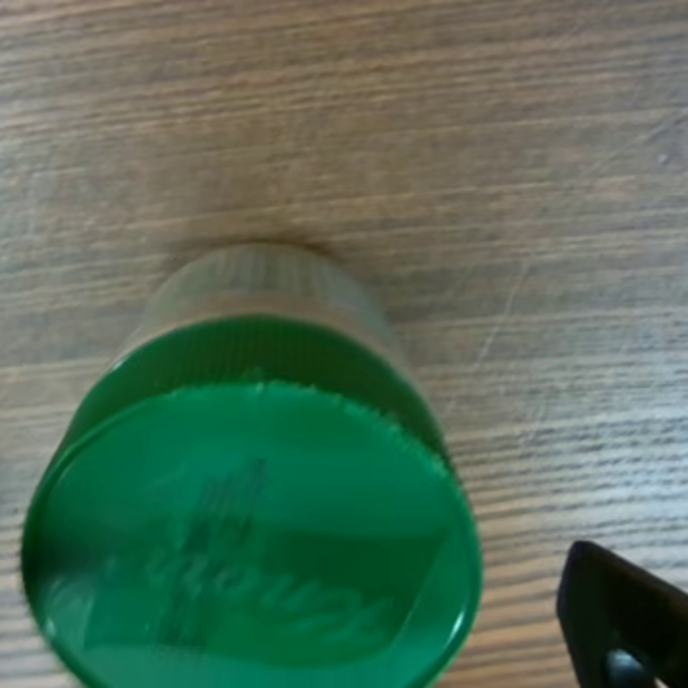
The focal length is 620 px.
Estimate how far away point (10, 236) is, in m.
0.155
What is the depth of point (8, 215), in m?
0.153
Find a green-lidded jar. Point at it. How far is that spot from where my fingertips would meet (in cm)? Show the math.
Where the fingertips would meet: pixel (260, 570), depth ≈ 9.5 cm
Green-lidded jar: pixel (253, 547), depth ≈ 8.5 cm
Ahead = object depth − fingertip depth = 8.5 − 9.5 = -1.0 cm
Right of the fingertips ≈ -0.1 cm
Down from the fingertips ≈ -0.7 cm
Straight-line distance = √(ahead² + right² + down²) = √((-1.0)² + (-0.1)² + (-0.7)²) = 1.2 cm
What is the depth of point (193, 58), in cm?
14.0
